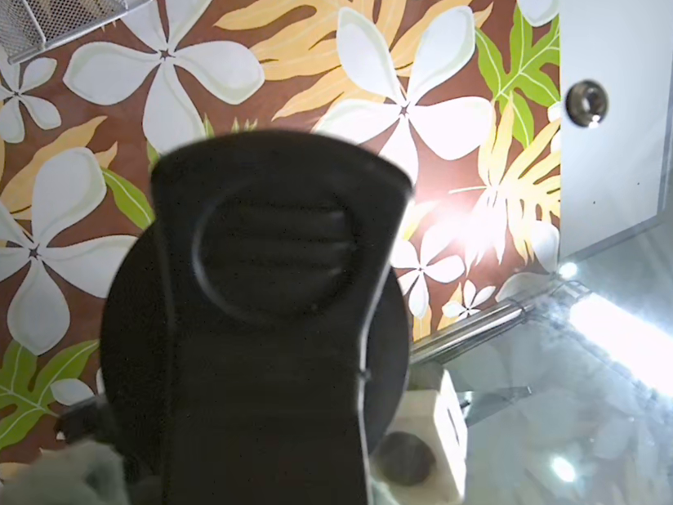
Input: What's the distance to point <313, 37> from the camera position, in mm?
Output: 672 millimetres
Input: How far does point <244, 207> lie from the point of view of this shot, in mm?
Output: 78 millimetres
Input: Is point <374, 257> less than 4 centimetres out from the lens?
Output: No
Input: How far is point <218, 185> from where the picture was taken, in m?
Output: 0.077 metres
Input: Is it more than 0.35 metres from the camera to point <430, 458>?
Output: No
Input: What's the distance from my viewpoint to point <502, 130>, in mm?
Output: 829 millimetres
